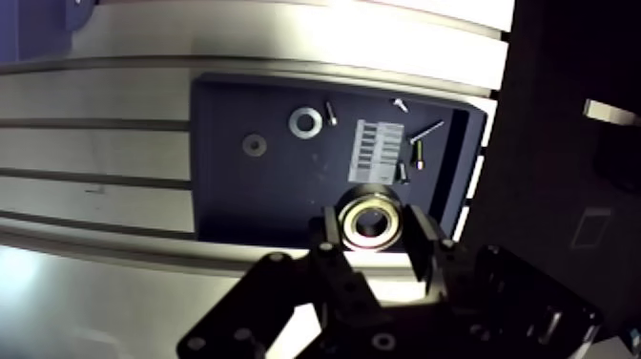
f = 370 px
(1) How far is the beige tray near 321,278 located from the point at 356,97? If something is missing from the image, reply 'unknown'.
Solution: unknown
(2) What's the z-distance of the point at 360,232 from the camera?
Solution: ~178 millimeters
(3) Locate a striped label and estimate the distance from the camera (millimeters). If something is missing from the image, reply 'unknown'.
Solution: 377,151, 275 millimeters
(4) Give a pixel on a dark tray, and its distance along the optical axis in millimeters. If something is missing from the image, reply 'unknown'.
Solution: 239,201, 288 millimeters
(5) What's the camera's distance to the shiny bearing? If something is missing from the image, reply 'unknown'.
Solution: ~184 millimeters
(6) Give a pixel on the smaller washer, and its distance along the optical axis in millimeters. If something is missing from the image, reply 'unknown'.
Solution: 255,145, 269 millimeters
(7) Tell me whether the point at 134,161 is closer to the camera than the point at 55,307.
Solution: yes
